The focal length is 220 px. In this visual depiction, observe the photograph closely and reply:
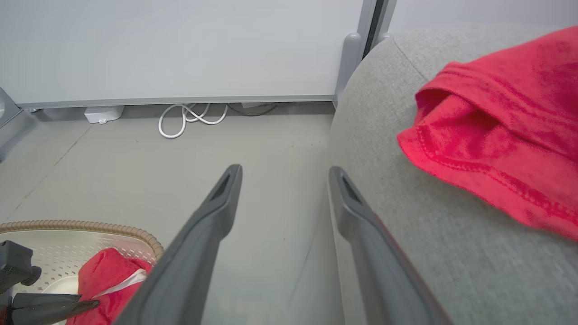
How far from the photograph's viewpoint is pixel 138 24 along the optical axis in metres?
0.467

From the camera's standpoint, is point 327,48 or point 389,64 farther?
point 327,48

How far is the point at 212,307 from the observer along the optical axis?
347mm

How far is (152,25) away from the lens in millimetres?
470

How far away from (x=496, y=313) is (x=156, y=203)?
538 mm

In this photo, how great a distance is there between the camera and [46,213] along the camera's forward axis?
0.451m

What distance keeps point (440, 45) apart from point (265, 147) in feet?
1.488

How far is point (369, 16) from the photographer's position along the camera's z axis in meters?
0.481

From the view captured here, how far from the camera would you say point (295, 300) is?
35.5 centimetres

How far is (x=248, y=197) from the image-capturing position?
0.487 metres

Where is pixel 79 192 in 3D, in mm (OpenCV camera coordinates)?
(-477, 73, 489)

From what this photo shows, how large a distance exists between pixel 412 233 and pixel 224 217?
0.114 meters

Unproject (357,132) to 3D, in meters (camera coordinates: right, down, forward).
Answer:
(0.073, -0.030, 0.228)

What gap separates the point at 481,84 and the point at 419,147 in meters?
0.045

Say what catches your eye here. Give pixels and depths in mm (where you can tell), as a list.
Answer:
- seat (406, 234): 137 mm
- white cable coil (190, 119)

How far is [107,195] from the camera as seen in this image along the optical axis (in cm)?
48.4

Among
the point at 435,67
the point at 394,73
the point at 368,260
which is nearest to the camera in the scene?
the point at 368,260

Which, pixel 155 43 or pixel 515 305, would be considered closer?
pixel 515 305
